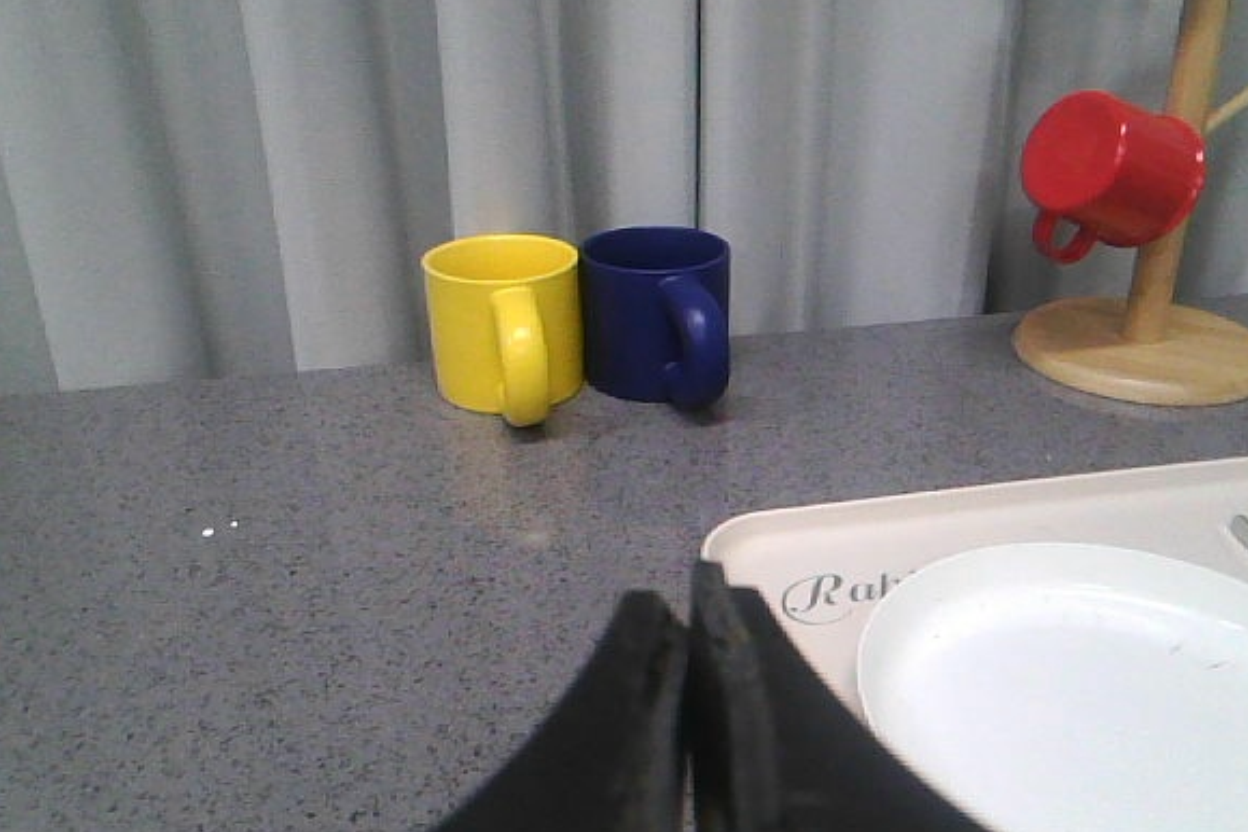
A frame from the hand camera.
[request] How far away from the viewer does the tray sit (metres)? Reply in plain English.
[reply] From the viewpoint of this photo, the tray is 0.466 metres away.
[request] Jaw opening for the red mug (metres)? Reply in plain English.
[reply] Side to side, the width of the red mug is about 0.092 metres.
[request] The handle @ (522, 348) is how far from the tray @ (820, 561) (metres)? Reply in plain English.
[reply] Measured in 3D, the distance from the tray @ (820, 561) to the handle @ (522, 348) is 0.191 metres.
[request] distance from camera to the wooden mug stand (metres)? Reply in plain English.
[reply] Measured from the camera, the wooden mug stand is 0.649 metres away.
